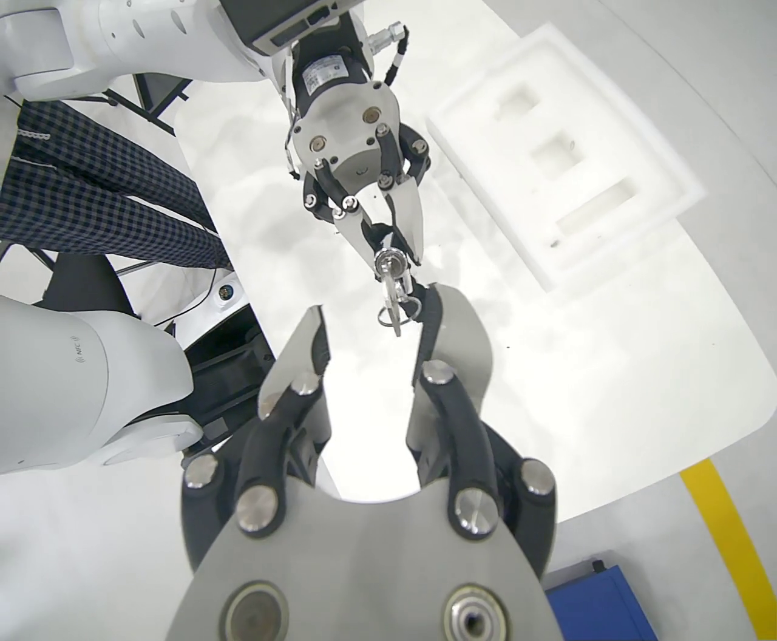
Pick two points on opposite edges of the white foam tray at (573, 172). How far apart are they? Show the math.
Actual size ≈ 21.4 cm
Opposite edges: (487, 210), (632, 103)
Apparent size = √((632 − 487)² + (210 − 103)²) = 180 px
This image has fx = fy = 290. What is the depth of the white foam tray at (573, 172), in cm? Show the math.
Depth = focal length × actual size ÷ apparent size = 290 × 21.4 ÷ 180 = 34.5 cm
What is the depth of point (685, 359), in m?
0.334
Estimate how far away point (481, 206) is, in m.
0.418
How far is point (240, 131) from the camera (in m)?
0.546
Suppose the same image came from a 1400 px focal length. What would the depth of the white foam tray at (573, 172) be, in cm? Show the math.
Depth = focal length × actual size ÷ apparent size = 1400 × 21.4 ÷ 180 = 166.4 cm
